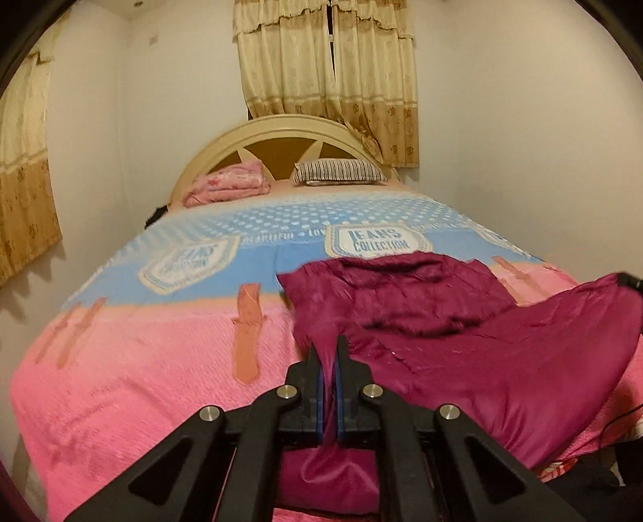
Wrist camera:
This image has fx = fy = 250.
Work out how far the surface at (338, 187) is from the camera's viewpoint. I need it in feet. The photo places the surface at (338, 187) at a depth of 5.0ft.
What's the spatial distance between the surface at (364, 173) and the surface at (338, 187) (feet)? The direct distance between the surface at (364, 173) and the surface at (338, 187) works out to 0.8ft.
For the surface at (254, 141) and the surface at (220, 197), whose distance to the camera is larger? Of the pair the surface at (254, 141) and the surface at (220, 197), the one farther out is the surface at (254, 141).
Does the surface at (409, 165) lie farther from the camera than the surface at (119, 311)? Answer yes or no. yes
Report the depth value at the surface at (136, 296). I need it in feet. From where the picture was taken, the surface at (136, 296) is about 1.7ft away.
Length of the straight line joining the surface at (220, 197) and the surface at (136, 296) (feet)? The distance of the surface at (220, 197) from the surface at (136, 296) is about 3.3ft.
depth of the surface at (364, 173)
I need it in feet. From the viewpoint of this photo, the surface at (364, 173) is 5.3ft away.
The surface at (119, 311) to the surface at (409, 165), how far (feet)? The Euclidean distance from the surface at (119, 311) to the surface at (409, 165) measures 7.0ft.
